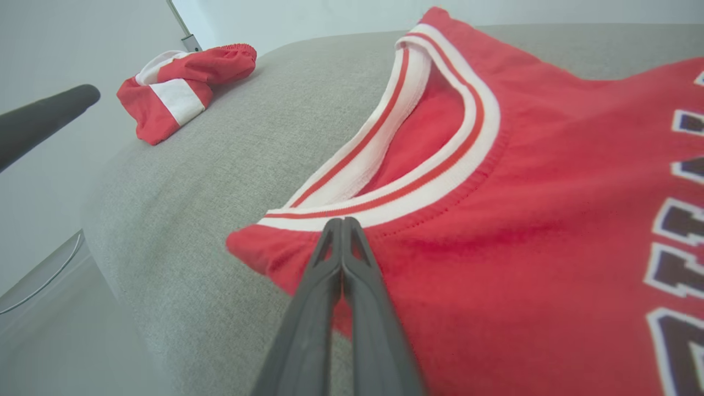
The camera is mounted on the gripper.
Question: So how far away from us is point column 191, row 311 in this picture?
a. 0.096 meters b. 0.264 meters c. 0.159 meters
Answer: c.

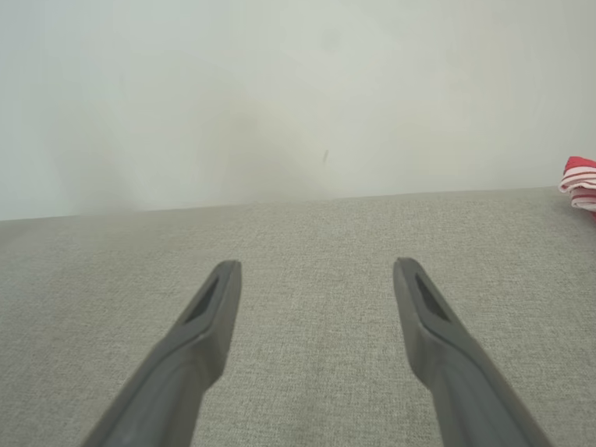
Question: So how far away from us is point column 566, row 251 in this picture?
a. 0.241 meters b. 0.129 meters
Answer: a.

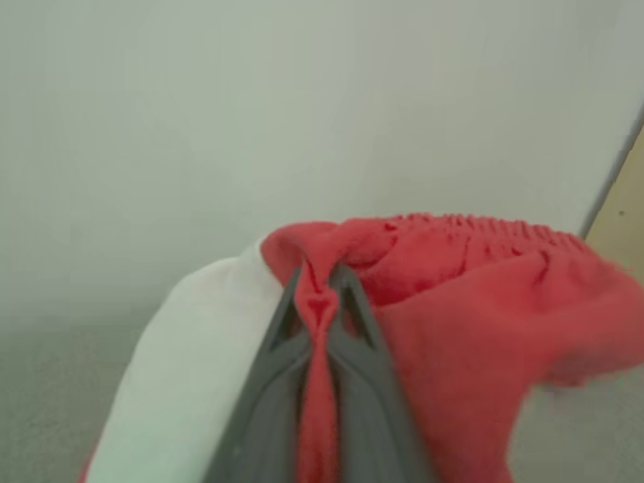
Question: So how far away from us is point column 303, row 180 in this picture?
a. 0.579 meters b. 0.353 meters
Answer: a.

